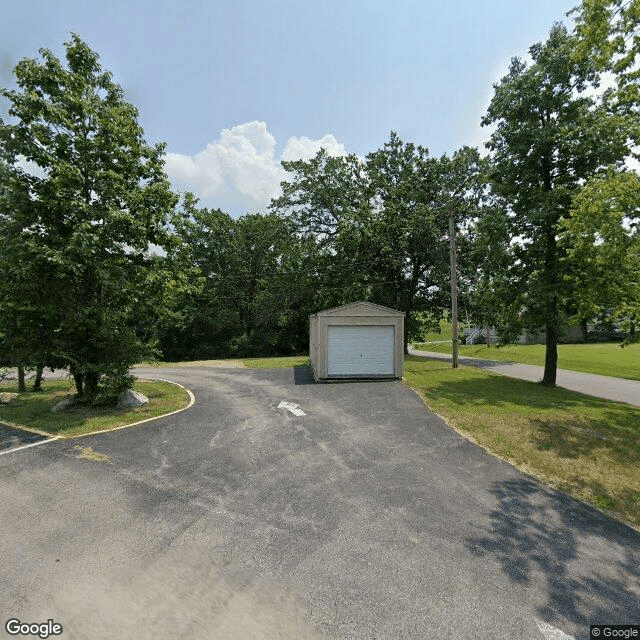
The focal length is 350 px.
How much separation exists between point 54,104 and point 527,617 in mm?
14220

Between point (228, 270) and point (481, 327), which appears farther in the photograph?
point (228, 270)

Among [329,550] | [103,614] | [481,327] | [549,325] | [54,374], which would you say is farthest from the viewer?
[481,327]

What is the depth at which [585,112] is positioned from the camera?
46.4 ft

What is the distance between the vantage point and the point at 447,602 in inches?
138

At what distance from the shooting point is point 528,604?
351cm

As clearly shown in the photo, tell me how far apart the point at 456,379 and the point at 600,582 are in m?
12.7

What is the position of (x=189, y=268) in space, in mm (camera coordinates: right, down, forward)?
(-4712, -1859, 12766)

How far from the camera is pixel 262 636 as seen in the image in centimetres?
313

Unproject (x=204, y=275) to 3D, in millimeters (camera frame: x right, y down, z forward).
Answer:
(-11454, -4413, 35062)

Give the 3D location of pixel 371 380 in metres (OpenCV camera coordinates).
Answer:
(2.22, 2.61, 15.23)

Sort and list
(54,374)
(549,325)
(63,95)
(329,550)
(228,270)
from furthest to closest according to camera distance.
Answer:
(228,270)
(54,374)
(549,325)
(63,95)
(329,550)

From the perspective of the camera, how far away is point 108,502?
5.35 metres

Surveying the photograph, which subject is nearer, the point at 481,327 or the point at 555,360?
the point at 555,360

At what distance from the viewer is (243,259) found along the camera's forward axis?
3581 cm

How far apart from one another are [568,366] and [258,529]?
25.1m

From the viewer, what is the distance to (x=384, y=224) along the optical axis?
26.2 m

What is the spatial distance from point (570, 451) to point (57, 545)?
9339 mm

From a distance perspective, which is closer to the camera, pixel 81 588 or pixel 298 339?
pixel 81 588

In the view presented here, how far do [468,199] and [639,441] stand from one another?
22.2 metres

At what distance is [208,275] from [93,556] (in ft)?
110

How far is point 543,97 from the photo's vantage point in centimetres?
1465

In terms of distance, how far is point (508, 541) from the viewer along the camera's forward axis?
4.58 m
